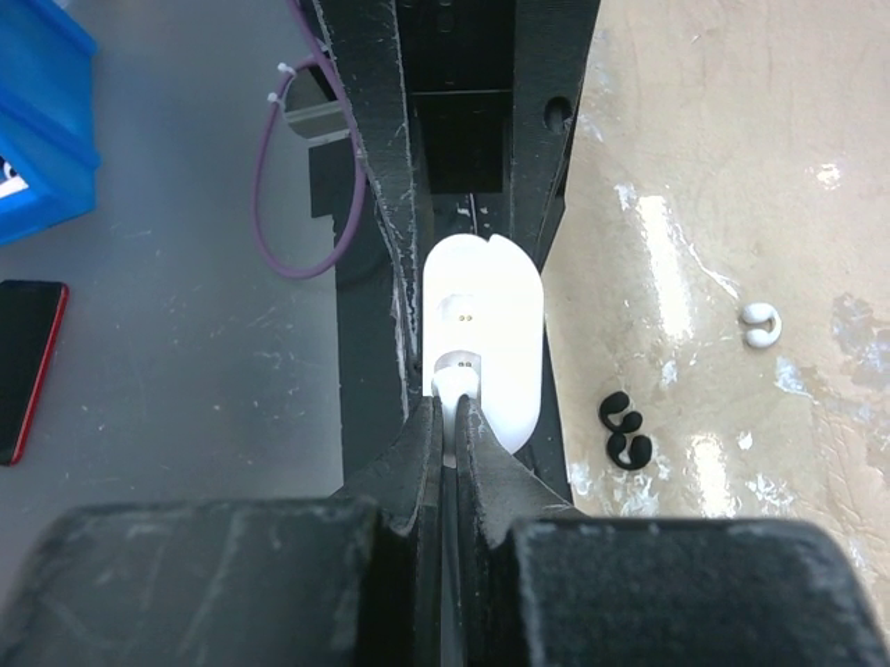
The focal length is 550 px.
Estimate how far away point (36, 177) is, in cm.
42.7
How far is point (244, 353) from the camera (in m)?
0.42
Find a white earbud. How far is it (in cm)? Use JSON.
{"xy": [755, 313], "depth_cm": 33.7}
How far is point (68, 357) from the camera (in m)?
0.46
